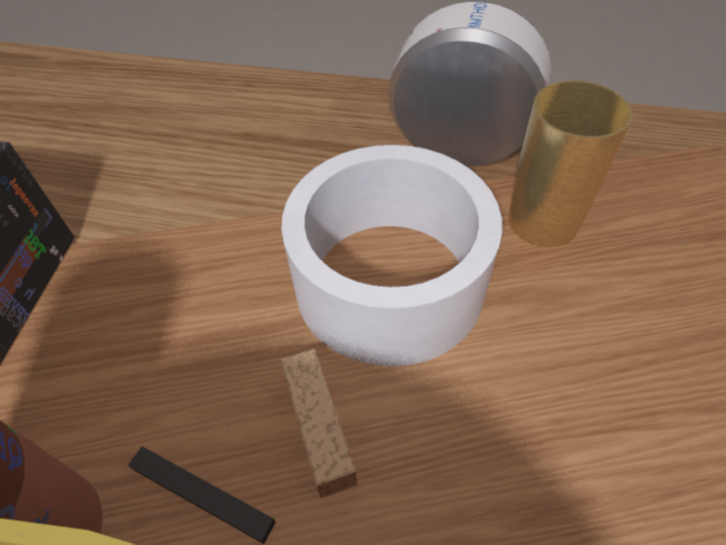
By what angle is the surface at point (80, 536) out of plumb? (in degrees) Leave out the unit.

90

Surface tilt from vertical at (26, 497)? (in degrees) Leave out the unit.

0

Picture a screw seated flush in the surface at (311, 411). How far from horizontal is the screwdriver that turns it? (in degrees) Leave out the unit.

90

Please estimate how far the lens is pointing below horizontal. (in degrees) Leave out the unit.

53

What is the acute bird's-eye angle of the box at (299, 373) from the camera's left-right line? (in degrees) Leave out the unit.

71

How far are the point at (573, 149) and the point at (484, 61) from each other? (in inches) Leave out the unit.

3

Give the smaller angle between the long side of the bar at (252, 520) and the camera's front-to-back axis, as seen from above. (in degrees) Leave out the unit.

62

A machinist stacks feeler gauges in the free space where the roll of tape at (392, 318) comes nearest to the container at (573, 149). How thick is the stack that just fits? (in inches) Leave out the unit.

1

